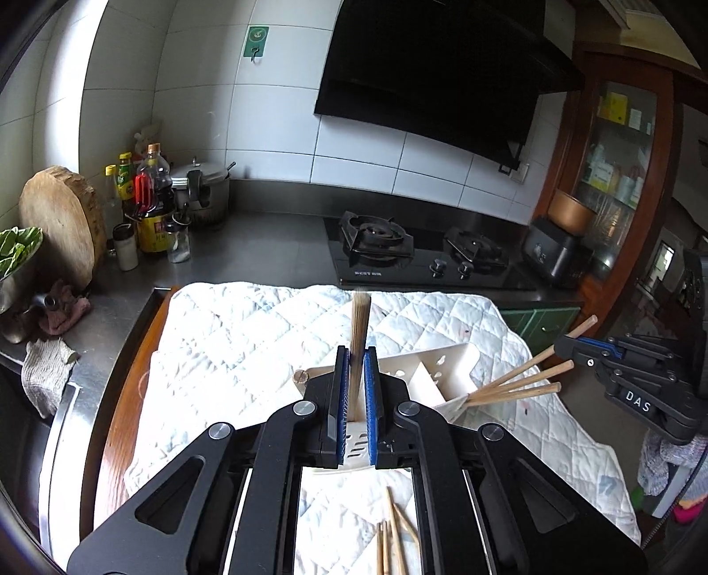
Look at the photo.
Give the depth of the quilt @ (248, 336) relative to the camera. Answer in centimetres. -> Roughly 42.0 centimetres.
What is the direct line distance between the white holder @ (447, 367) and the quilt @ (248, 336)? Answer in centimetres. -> Roughly 31.0 centimetres.
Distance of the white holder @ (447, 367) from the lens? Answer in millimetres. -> Roughly 303 millimetres.
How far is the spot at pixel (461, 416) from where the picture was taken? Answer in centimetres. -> Roughly 36.1 centimetres.
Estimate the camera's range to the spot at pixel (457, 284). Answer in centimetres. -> Roughly 77.7 centimetres.
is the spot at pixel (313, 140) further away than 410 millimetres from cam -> Yep.
